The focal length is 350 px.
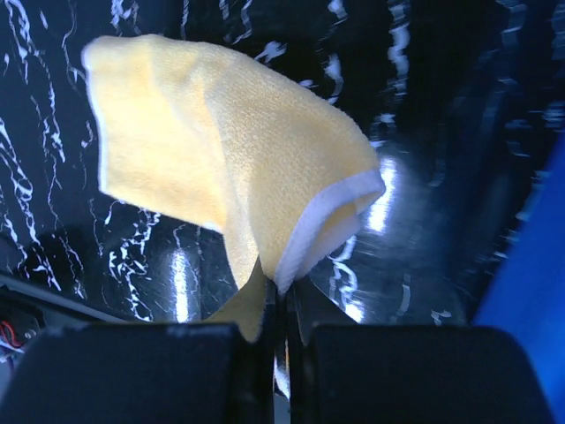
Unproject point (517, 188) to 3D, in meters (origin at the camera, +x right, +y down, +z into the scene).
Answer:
(0.142, -0.017, 0.209)

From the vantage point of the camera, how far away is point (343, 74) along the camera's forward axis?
0.212 metres

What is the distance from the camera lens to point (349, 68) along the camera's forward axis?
0.688ft

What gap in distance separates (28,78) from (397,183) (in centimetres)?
31.3

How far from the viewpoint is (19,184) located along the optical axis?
35.2 centimetres

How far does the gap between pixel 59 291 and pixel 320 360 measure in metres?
0.479

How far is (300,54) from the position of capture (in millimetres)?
215

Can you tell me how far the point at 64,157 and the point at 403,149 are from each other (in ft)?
0.974

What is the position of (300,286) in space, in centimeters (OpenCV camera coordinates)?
(0.4, 2.1, 10.4)

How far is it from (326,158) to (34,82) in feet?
0.965

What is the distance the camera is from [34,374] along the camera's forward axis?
3.1cm

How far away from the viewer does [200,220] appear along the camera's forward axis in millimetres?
261

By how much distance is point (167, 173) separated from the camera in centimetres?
25.4

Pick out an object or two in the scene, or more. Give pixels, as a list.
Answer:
- towel (222, 159)

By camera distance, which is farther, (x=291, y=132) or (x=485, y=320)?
(x=485, y=320)

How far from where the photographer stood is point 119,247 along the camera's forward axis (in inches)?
13.66

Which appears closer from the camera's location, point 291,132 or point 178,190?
point 291,132

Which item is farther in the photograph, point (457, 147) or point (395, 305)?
point (395, 305)
